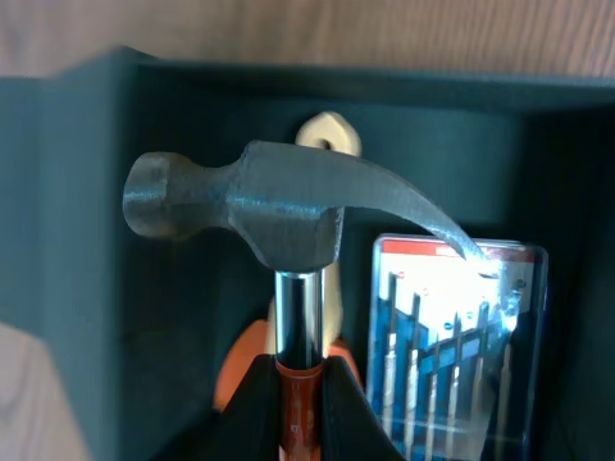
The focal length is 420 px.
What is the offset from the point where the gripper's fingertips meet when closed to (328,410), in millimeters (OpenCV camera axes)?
(5, -4, -27)

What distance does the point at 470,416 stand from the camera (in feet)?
0.626

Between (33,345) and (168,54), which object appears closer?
(168,54)

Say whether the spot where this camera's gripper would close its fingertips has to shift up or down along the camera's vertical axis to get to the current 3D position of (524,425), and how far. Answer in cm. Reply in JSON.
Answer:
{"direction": "down", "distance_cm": 5.2}

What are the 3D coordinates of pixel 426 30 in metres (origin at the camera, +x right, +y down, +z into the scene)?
(0.055, -0.093, 0.193)

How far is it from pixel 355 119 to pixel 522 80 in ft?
0.334

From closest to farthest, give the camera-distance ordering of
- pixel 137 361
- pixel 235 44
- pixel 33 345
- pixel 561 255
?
pixel 561 255, pixel 137 361, pixel 235 44, pixel 33 345

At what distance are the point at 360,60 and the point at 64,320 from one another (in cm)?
28.0

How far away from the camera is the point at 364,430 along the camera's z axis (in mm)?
61

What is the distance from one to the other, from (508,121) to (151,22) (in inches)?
8.35

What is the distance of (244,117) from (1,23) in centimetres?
23.3

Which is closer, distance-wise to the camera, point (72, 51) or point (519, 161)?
point (519, 161)

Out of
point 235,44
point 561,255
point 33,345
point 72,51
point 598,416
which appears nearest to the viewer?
point 598,416

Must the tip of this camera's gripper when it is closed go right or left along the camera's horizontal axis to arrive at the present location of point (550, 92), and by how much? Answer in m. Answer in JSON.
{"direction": "right", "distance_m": 0.071}

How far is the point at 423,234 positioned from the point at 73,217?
0.798 ft

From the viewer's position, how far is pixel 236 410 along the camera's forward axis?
2.62 inches

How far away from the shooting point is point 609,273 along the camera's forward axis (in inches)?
5.27

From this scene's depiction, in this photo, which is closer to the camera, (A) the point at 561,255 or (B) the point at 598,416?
(B) the point at 598,416

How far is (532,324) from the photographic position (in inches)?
6.99

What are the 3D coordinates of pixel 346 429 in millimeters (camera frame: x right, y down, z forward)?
(6, 30, 61)

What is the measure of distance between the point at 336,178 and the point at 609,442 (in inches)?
4.43

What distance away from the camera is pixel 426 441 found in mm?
197

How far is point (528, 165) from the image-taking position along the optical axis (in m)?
0.177

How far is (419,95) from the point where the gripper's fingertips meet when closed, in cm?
11.0

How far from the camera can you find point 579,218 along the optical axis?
0.560 ft

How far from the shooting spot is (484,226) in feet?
0.611

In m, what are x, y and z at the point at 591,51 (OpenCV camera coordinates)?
(0.116, -0.073, 0.169)
